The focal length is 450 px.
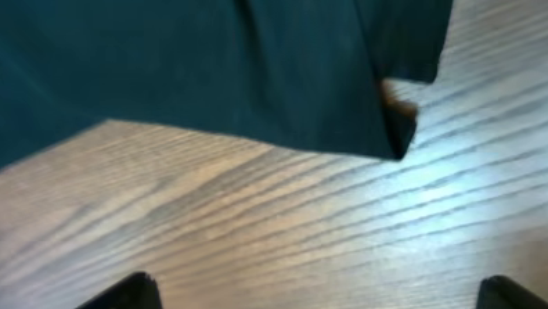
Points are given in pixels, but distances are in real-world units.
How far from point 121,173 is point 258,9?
0.145 metres

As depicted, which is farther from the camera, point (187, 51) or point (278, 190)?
point (278, 190)

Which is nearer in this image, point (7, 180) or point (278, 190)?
point (278, 190)

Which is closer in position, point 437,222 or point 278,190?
point 437,222

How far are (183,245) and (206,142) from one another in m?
0.087

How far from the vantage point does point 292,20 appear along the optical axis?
0.187 m

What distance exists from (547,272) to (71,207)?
0.957 feet

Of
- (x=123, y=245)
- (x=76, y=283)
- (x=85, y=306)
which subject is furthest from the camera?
(x=76, y=283)

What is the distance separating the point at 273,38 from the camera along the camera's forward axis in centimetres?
19.4

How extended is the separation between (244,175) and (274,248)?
53 mm

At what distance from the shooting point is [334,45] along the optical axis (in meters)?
0.186

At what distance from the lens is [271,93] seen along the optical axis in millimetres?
209

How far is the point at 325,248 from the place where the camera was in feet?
0.847

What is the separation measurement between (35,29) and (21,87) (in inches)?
1.68

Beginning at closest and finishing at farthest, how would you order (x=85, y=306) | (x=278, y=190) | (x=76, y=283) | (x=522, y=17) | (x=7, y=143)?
(x=85, y=306) < (x=522, y=17) < (x=278, y=190) < (x=7, y=143) < (x=76, y=283)

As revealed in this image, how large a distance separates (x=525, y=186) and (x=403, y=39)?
89 mm

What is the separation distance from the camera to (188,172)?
26.2 cm

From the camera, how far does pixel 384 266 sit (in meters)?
0.250

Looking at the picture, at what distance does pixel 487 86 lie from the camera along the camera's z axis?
177 mm

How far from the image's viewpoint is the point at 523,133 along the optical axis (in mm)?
182

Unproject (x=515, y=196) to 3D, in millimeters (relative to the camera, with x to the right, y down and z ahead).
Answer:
(112, 19, 199)

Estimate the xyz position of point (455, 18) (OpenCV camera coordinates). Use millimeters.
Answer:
(71, -53, 168)

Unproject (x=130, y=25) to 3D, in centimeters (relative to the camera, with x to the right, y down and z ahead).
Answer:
(-6.7, -6.1, 21.6)
